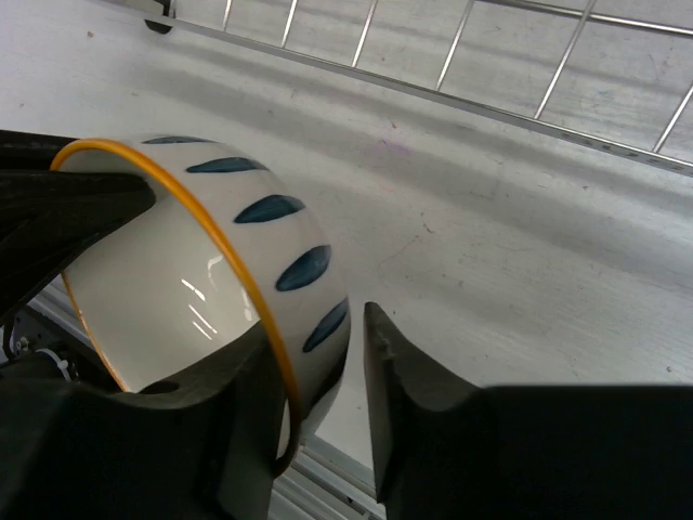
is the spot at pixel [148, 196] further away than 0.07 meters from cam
Yes

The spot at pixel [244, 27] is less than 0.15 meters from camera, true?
No

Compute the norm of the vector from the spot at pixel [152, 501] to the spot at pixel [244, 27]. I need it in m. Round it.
~0.27 meters

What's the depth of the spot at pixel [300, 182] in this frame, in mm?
It's about 256 millimeters away.

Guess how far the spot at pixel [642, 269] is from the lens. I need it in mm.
It's 180 millimeters away.

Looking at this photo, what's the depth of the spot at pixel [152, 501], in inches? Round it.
Depth: 2 inches.

